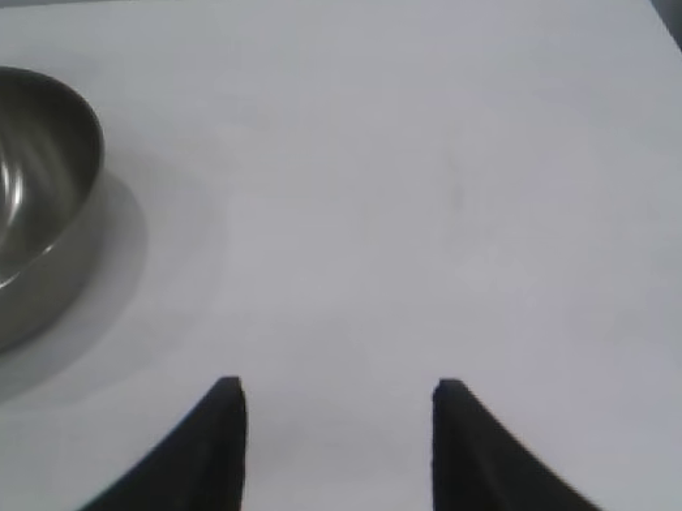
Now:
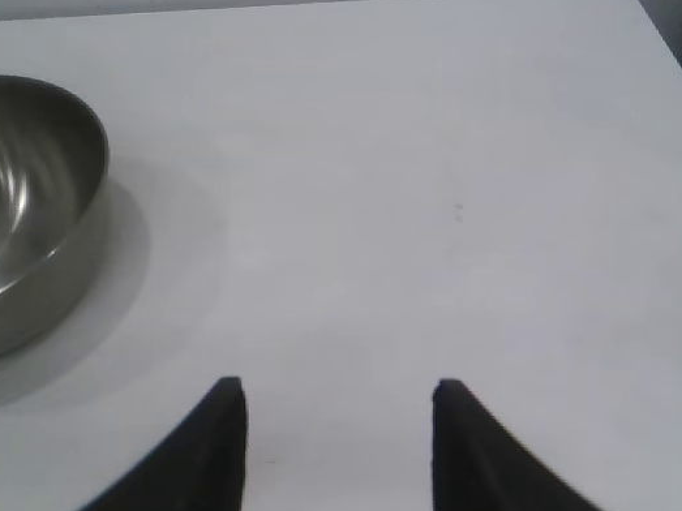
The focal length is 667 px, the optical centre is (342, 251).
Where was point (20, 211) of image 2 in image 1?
[15, 206]
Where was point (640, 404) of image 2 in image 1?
[641, 397]
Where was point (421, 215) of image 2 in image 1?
[421, 207]
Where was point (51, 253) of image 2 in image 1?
[48, 248]
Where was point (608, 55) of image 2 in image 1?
[609, 42]
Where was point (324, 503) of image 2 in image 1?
[324, 499]
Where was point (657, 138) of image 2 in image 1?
[659, 127]
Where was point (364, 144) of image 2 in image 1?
[362, 135]
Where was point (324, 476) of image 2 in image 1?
[323, 471]
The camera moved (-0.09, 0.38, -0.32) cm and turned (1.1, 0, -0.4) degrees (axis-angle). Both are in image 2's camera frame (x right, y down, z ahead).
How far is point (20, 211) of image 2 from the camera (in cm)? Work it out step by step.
Same point in image 1: (15, 206)
Lens distortion: small
With the camera's turn undone = (15, 206) rotated by (-1.1, 0, 0.4) degrees = (16, 217)
Shift in y = 217 - 211 = 6 px, too small to triangulate
Depth by eye ≈ 47.4 cm
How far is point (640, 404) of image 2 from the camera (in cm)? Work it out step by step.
Same point in image 1: (641, 397)
Lens distortion: small
With the camera's turn undone = (641, 397) rotated by (-1.1, 0, 0.4) degrees = (641, 413)
Shift in y = 413 - 404 = 9 px, too small to triangulate
Depth by eye ≈ 35.0 cm
